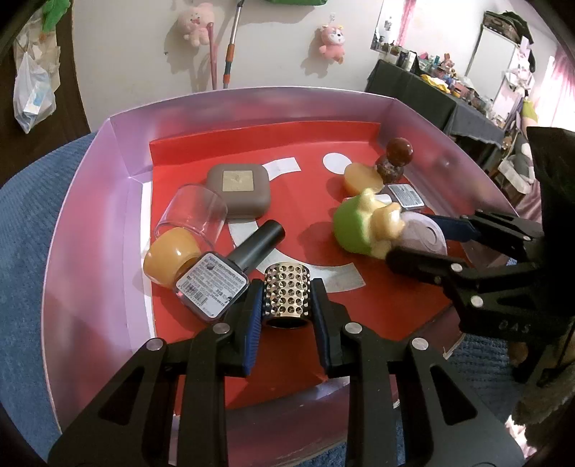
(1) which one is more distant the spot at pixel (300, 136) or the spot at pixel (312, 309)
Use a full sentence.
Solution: Of the two, the spot at pixel (300, 136) and the spot at pixel (312, 309), the farther is the spot at pixel (300, 136).
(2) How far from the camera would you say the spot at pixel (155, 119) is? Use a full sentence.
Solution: The distance between the lens and the spot at pixel (155, 119) is 146 mm.
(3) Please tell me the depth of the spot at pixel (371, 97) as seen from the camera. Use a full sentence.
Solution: The spot at pixel (371, 97) appears at a camera distance of 210 mm.
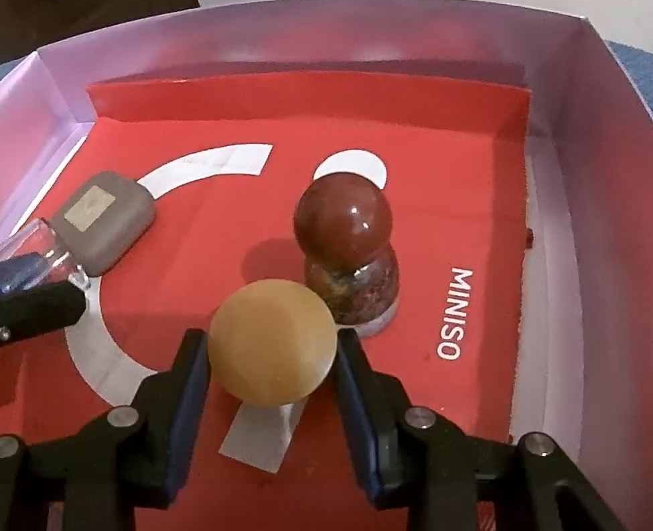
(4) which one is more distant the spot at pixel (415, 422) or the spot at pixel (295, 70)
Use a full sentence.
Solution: Of the two, the spot at pixel (415, 422) and the spot at pixel (295, 70), the farther is the spot at pixel (295, 70).
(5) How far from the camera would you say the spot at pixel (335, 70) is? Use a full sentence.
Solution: The distance between the lens and the spot at pixel (335, 70) is 177 mm.
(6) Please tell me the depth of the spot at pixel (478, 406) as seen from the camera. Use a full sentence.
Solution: The spot at pixel (478, 406) appears at a camera distance of 117 mm.
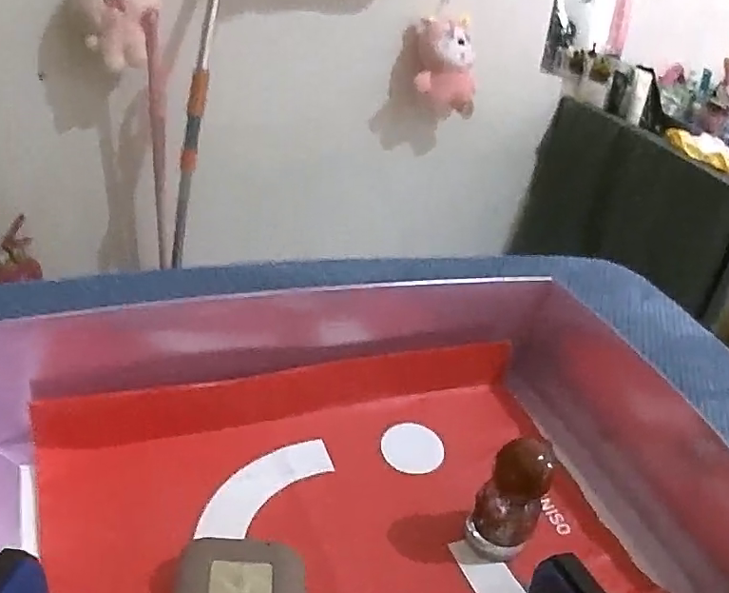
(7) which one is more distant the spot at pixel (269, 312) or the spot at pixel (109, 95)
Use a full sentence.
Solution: Of the two, the spot at pixel (269, 312) and the spot at pixel (109, 95), the farther is the spot at pixel (109, 95).
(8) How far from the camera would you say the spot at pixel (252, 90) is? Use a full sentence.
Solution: The distance between the lens and the spot at pixel (252, 90) is 1245 mm.
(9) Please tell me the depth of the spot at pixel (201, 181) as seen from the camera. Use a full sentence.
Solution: The spot at pixel (201, 181) appears at a camera distance of 1308 mm.
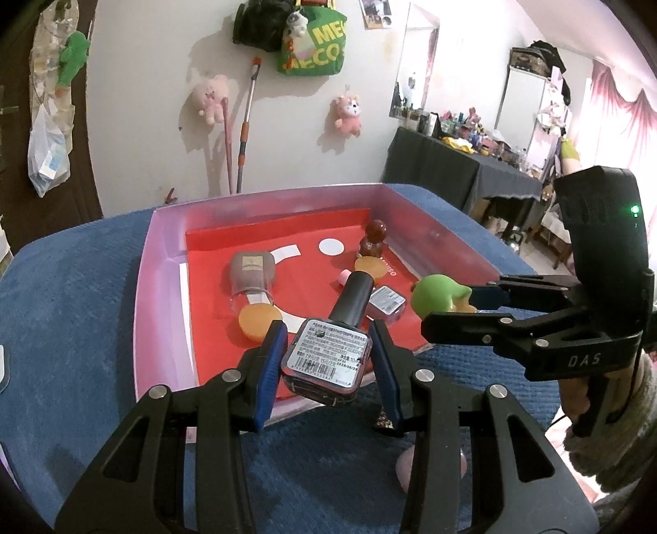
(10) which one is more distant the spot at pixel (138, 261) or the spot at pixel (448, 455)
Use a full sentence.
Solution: Of the two, the spot at pixel (138, 261) and the spot at pixel (448, 455), the farther is the spot at pixel (138, 261).
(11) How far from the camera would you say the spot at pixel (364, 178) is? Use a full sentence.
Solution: The distance between the lens and the spot at pixel (364, 178) is 1632 mm.
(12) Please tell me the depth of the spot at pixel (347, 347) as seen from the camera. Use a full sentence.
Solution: The spot at pixel (347, 347) appears at a camera distance of 104 mm.
